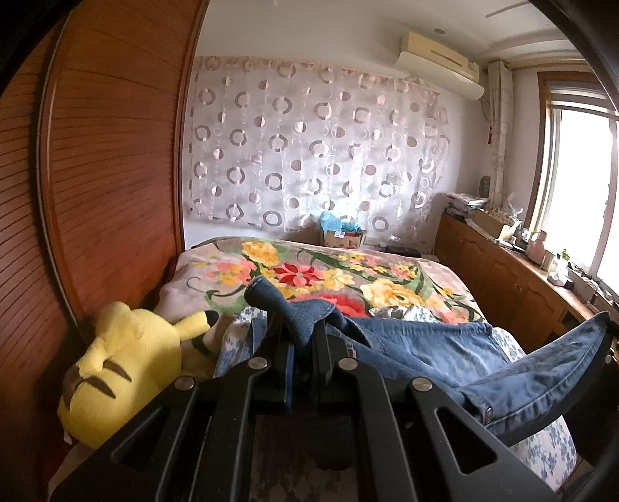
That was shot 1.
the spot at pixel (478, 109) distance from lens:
1.56 m
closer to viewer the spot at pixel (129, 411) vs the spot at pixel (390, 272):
the spot at pixel (129, 411)
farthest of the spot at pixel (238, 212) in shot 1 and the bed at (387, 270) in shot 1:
the spot at pixel (238, 212) in shot 1
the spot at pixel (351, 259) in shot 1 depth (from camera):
1.32 m
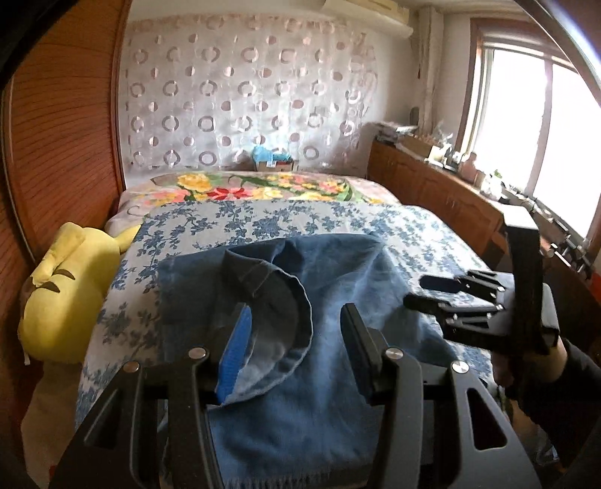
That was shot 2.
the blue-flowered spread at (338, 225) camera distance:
0.43 m
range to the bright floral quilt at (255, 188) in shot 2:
1.17 m
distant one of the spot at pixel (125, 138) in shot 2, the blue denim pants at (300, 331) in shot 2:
the spot at pixel (125, 138) in shot 2
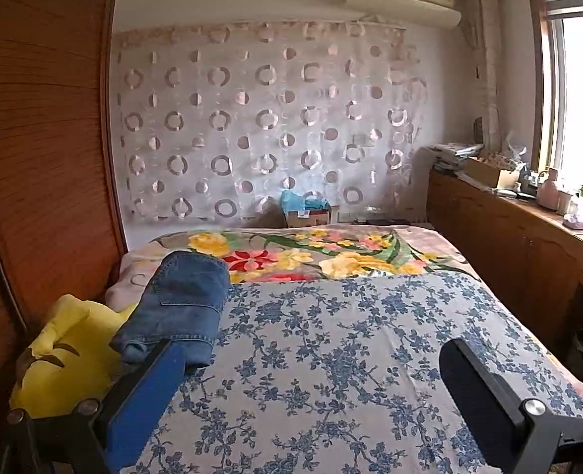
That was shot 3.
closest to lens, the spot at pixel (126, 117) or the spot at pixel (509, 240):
the spot at pixel (509, 240)
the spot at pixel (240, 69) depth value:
1.89 m
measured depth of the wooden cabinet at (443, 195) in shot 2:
1.43 m
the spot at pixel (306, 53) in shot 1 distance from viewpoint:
1.41 m
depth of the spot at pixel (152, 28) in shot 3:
1.66 m
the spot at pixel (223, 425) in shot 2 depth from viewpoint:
0.13 m
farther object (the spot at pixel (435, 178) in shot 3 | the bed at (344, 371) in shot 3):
the spot at pixel (435, 178) in shot 3
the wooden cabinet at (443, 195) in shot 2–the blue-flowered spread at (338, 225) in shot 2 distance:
1.47 m
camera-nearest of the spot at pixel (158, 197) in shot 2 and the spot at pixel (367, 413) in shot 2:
the spot at pixel (367, 413) in shot 2
